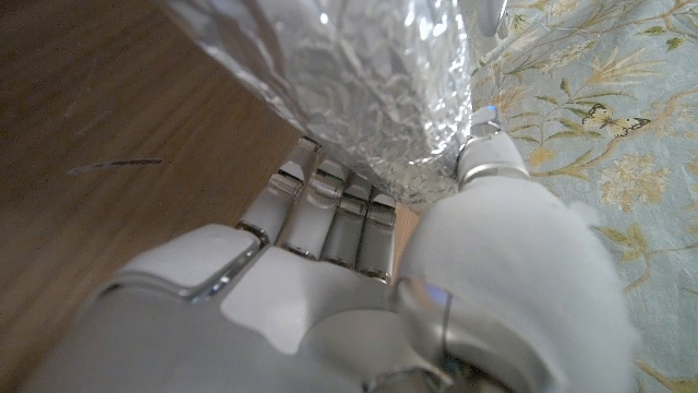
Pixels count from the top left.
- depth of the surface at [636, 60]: 46 cm
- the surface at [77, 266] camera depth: 11 cm
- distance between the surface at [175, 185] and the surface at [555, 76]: 73 cm
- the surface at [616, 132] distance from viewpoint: 41 cm
